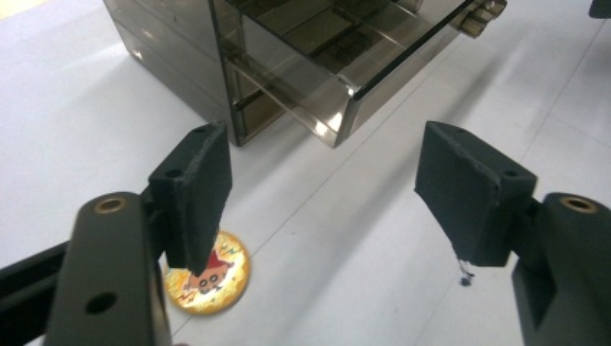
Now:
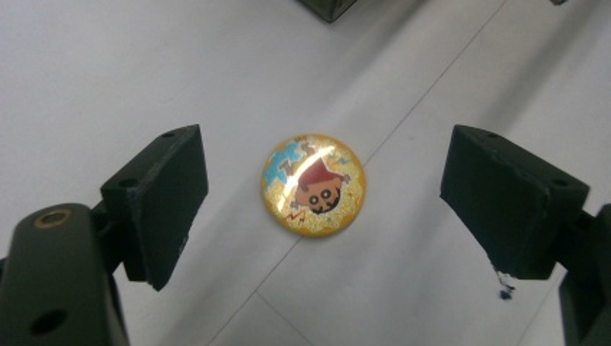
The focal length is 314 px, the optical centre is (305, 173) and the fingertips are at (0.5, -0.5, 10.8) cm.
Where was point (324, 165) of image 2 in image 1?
[216, 255]
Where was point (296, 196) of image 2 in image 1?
[189, 280]
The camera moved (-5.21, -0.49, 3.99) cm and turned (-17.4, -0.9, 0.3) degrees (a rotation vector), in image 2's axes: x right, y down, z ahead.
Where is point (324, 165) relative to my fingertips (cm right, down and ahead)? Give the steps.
In image 1: (216, 255)
Lens distortion: small
Corrected for the turn = (216, 255) rotated by (17.4, 0.9, -0.3) degrees = (224, 158)
Parallax in x = 224 - 324 = -100 px
Pixels from centre = 224 - 305 = -81 px
Depth = (focal length * move right - pixels from centre * move ahead) / parallax = (314 * (-5.21) - (-81) * 3.99) / (-100) = (-1635.94 - (-323.19)) / (-100) = -1312.75 / (-100) = 13.1 cm
Right of the camera = (x - centre x) * depth / focal length = (324 - 305) * 13.1 / 314 = 0.8 cm
Down from the camera = (y - centre y) * depth / focal length = (165 - 173) * 13.1 / 314 = -0.3 cm
Offset = (right, down, depth) - fingertips = (0.8, -0.3, 13.1) - (0.5, -0.5, 10.8) = (0.3, 0.2, 2.3) cm
Between the fingers? no
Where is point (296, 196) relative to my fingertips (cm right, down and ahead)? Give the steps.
In image 1: (189, 280)
Lens distortion: small
Corrected for the turn = (189, 280) rotated by (17.4, 0.9, -0.3) degrees = (201, 181)
Parallax in x = 201 - 296 = -95 px
Pixels from centre = 201 - 305 = -104 px
Depth = (focal length * move right - pixels from centre * move ahead) / parallax = (314 * (-5.21) - (-104) * 3.99) / (-95) = (-1635.94 - (-414.96)) / (-95) = -1220.98 / (-95) = 12.9 cm
Right of the camera = (x - centre x) * depth / focal length = (296 - 305) * 12.9 / 314 = -0.4 cm
Down from the camera = (y - centre y) * depth / focal length = (196 - 173) * 12.9 / 314 = 0.9 cm
Offset = (right, down, depth) - fingertips = (-0.4, 0.9, 12.9) - (0.5, -0.5, 10.8) = (-0.9, 1.4, 2.1) cm
Between the fingers? no
